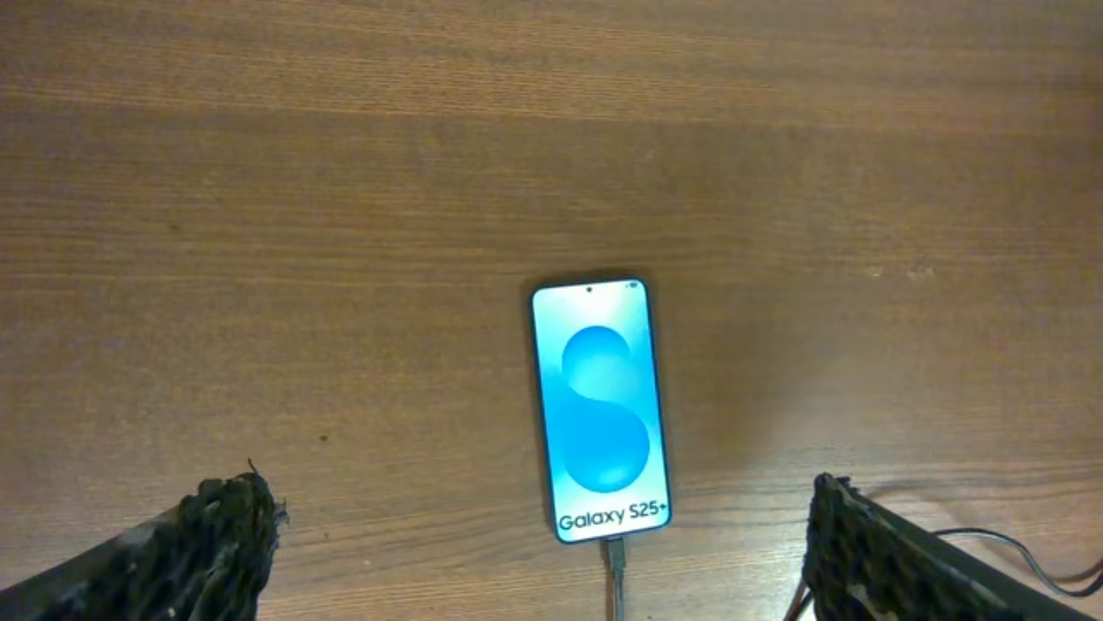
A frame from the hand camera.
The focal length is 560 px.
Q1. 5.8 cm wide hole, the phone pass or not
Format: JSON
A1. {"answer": false}

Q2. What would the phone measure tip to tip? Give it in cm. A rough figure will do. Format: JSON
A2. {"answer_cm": 16}

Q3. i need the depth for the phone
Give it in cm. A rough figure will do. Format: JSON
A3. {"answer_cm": 35}

